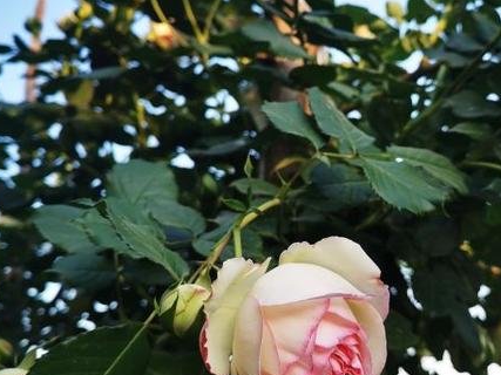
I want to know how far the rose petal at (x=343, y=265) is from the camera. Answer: The rose petal at (x=343, y=265) sits about 42.4 centimetres away.
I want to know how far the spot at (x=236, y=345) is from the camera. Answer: The spot at (x=236, y=345) sits about 40.4 centimetres away.
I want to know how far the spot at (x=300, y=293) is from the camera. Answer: The spot at (x=300, y=293) sits about 40.1 centimetres away.
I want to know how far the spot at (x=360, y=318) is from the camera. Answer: The spot at (x=360, y=318) sits about 42.8 centimetres away.
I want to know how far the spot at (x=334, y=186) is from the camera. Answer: The spot at (x=334, y=186) sits about 56.7 centimetres away.
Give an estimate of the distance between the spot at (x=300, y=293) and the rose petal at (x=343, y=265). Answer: They're about 2.9 centimetres apart.
